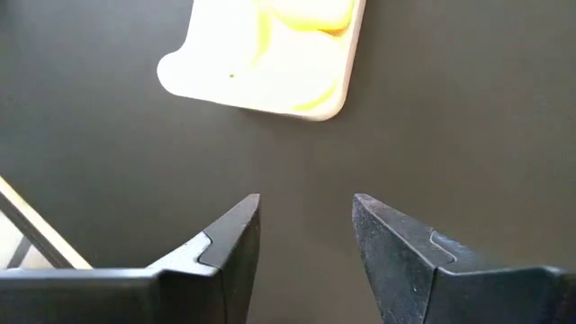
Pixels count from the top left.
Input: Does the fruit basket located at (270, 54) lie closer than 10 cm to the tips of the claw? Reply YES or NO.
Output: NO
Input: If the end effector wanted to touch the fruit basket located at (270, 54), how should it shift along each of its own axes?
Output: 2.5 cm left; 5.4 cm up; 17.1 cm forward
